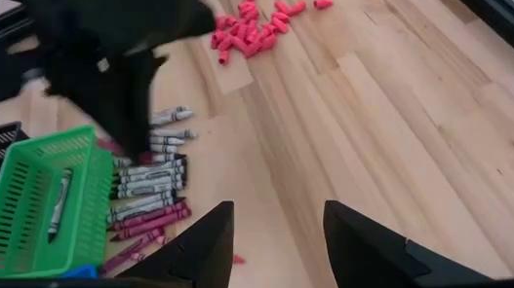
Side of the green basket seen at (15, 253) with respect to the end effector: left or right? left
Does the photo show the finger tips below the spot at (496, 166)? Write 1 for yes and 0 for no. 1
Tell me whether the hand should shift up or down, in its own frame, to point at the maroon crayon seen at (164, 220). down
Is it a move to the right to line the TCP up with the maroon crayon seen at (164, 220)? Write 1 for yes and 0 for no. 0
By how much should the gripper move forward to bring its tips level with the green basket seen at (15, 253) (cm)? 17.9
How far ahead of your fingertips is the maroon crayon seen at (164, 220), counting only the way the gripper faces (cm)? 18.4
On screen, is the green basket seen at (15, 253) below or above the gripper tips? below
